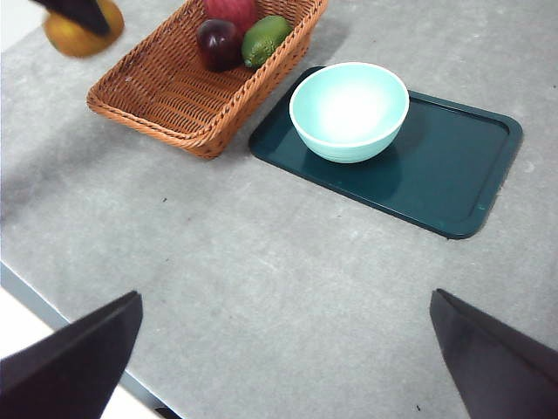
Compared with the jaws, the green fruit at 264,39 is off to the left.
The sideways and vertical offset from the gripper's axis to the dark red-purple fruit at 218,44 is 84mm to the left and 84mm up.
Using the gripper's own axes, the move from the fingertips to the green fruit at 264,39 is 26mm to the left, 90mm up and 421mm forward.
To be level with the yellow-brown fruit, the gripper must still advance 231mm.
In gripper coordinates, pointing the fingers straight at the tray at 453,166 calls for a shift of 171mm to the right and 34mm down.
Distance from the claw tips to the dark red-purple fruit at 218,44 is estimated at 444mm.
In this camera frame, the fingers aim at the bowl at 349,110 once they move up.
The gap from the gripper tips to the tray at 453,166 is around 336mm.
